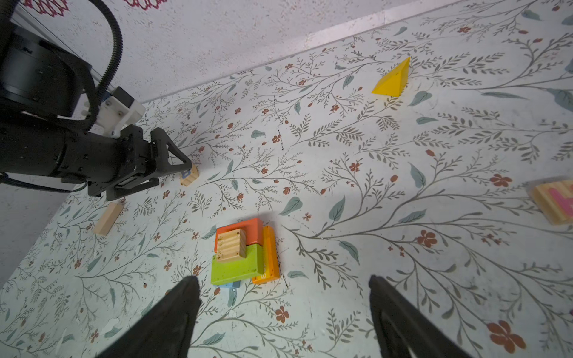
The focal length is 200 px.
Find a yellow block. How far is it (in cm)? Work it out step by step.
Position in the image: (391, 86)
Edge pixels: (388, 72), (403, 88)
Span in the image = √((403 − 388)² + (88 − 72)²) = 22 px
Physical span ≈ 3.0 cm
Depth = focal length × physical span ÷ span in the image = 200 × 3.0 ÷ 22 = 27.3 cm
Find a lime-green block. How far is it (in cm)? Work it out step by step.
Position in the image: (243, 269)
Edge pixels: (211, 270), (263, 258)
Span in the image = √((263 − 211)² + (270 − 258)²) = 53 px
Physical span ≈ 6.3 cm
Depth = focal length × physical span ÷ span in the image = 200 × 6.3 ÷ 53 = 23.8 cm
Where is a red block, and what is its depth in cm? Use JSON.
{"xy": [251, 225], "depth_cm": 24.3}
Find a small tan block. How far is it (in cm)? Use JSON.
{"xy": [114, 209], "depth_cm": 40.2}
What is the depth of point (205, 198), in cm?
34.0
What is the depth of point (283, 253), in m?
0.243
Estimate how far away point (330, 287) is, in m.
0.207
